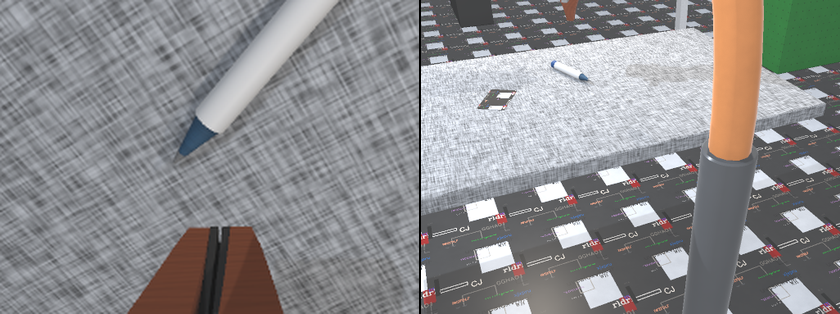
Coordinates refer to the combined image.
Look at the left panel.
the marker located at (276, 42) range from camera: 8 inches
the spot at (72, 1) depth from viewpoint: 9 inches
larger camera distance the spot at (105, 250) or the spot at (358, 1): the spot at (105, 250)
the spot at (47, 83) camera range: 9 inches
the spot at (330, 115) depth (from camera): 9 inches
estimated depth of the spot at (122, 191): 10 inches
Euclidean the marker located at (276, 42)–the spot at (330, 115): 2 inches
